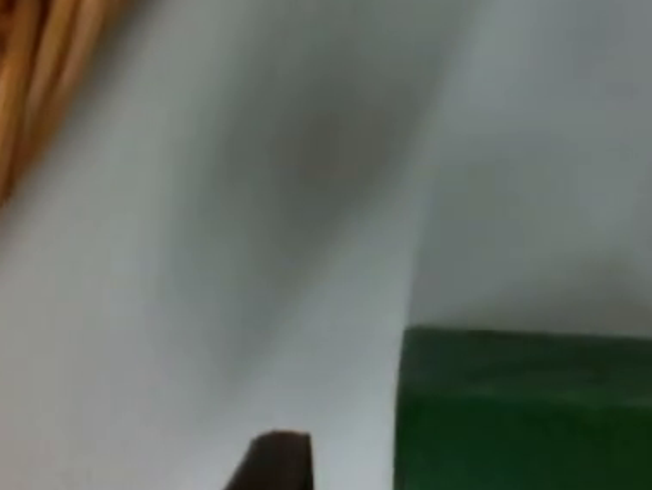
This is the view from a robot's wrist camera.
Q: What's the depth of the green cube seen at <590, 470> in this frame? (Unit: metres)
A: 0.130
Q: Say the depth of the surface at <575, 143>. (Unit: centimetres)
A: 17.4
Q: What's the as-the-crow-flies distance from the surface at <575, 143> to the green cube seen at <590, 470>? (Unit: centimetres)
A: 6.3
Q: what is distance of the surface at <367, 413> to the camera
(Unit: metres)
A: 0.181
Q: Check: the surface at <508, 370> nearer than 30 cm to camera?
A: Yes
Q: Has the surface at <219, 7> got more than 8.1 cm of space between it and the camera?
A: Yes
